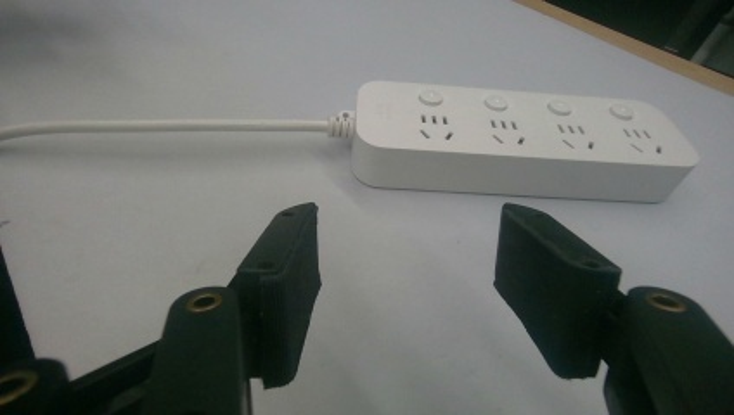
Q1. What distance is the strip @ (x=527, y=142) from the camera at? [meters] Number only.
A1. 0.212

